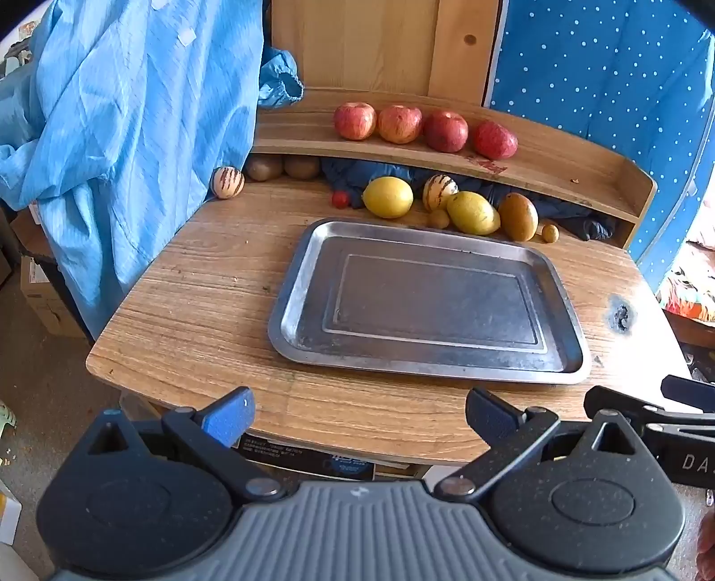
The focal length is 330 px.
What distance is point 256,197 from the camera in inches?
17.71

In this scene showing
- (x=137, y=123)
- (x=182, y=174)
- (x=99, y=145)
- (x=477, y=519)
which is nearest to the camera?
(x=477, y=519)

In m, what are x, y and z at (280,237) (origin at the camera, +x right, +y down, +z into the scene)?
(-0.095, -0.087, 0.386)

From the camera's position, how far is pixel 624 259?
0.413 m

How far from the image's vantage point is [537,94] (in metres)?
0.385

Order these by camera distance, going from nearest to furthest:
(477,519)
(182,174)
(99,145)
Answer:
1. (477,519)
2. (99,145)
3. (182,174)

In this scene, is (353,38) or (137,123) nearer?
(137,123)

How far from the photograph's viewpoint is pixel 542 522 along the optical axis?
4.4 cm

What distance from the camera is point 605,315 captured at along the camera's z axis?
0.326m

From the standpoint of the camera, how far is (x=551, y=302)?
33.1 centimetres

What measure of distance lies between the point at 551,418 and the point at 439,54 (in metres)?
0.522

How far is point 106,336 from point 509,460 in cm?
35.5

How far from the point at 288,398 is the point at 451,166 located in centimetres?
36.1

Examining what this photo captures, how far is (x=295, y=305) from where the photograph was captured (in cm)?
30.5

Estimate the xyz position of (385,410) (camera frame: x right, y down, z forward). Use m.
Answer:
(0.020, 0.078, 0.246)

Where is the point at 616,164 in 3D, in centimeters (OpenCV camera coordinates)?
(46.3, -26.1, 42.0)

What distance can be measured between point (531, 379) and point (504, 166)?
334 mm

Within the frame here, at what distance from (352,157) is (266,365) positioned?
0.311 m

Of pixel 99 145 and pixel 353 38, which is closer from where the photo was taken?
pixel 99 145

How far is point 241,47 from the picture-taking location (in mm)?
349

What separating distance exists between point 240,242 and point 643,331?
1.727 feet

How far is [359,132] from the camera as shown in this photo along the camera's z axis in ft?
1.388

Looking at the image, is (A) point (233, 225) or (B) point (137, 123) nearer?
(B) point (137, 123)
